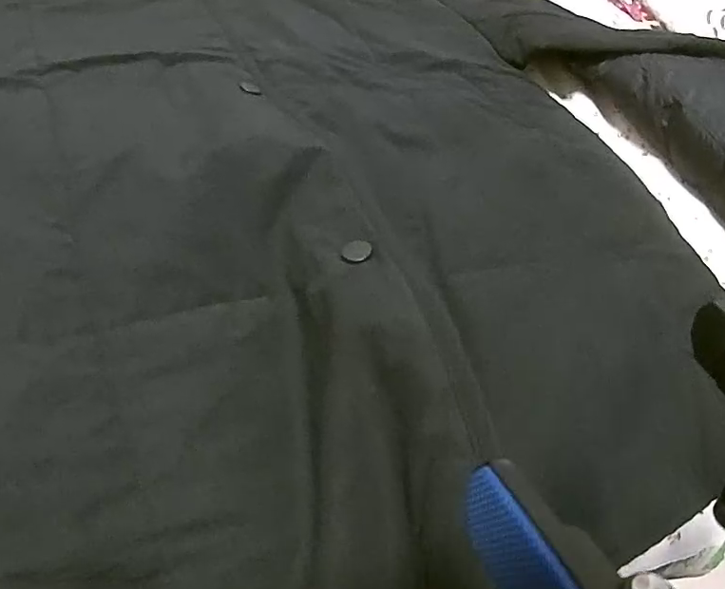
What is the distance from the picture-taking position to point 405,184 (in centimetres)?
34.9

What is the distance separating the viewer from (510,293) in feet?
1.07

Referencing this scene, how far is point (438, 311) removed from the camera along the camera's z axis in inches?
11.68

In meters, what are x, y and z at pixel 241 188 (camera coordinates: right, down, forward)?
(-0.060, -0.054, 0.286)

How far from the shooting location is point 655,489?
28.2cm

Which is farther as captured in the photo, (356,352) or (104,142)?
(104,142)

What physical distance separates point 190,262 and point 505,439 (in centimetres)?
16.8

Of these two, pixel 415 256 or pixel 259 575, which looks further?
pixel 415 256

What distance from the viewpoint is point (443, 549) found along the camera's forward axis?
21.7cm

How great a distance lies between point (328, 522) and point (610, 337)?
8.34 inches

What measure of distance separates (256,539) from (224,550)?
0.01m

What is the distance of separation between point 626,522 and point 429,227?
19.6cm

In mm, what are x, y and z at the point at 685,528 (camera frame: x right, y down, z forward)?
(197, 129, 283)

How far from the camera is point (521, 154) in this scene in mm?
417

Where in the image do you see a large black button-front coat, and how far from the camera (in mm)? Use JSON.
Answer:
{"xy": [165, 237], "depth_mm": 254}

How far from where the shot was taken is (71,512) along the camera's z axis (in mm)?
176

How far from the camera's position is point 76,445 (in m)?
0.19
